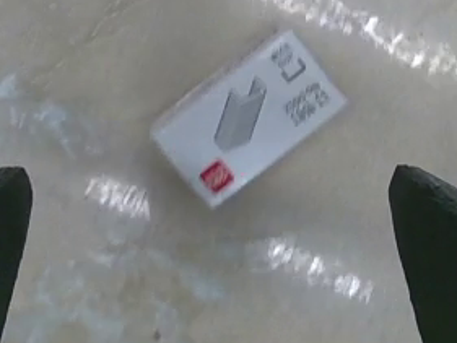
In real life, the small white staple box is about 0.053 m long.
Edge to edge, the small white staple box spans 0.032 m.
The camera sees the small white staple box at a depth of 0.194 m.
